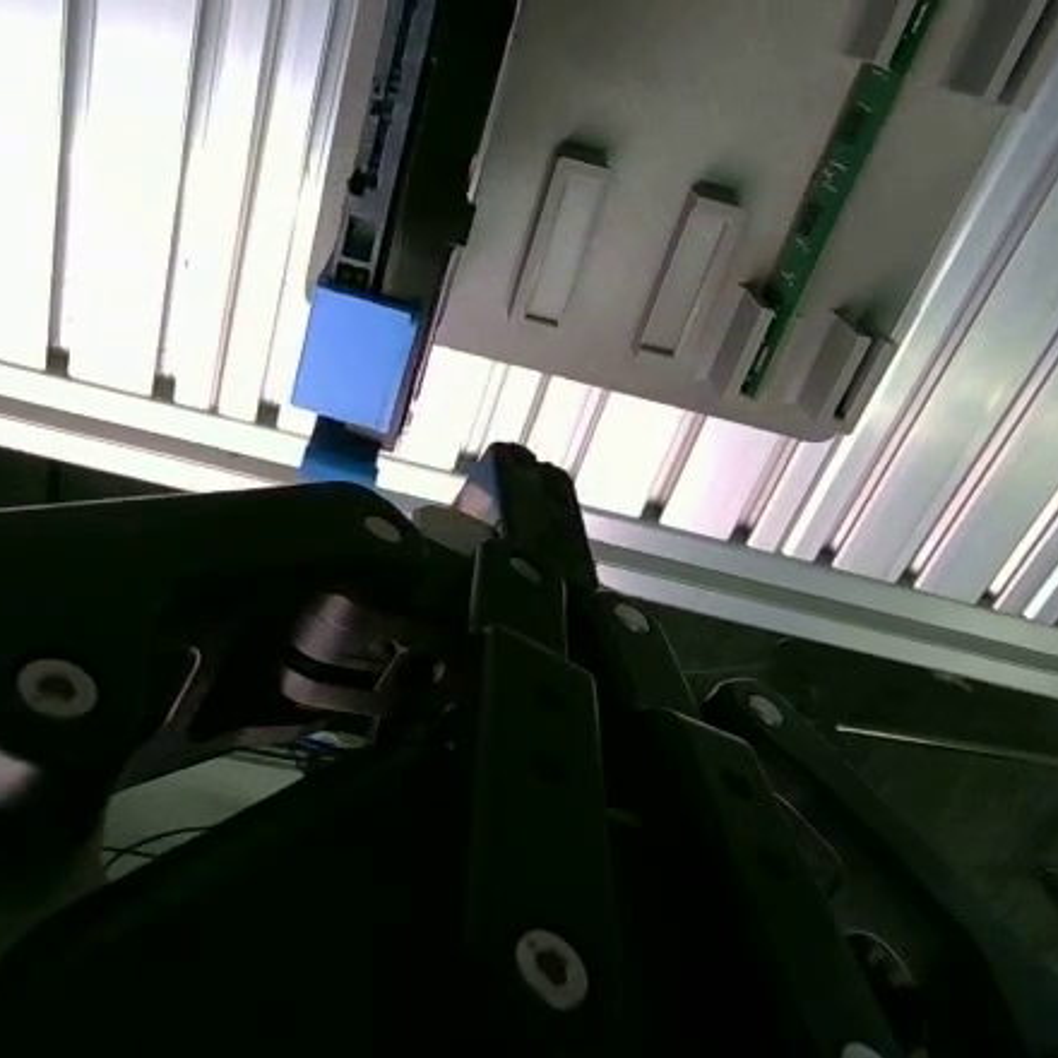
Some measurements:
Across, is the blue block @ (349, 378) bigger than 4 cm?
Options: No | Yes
No
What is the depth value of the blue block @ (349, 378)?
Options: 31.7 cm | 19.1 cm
19.1 cm
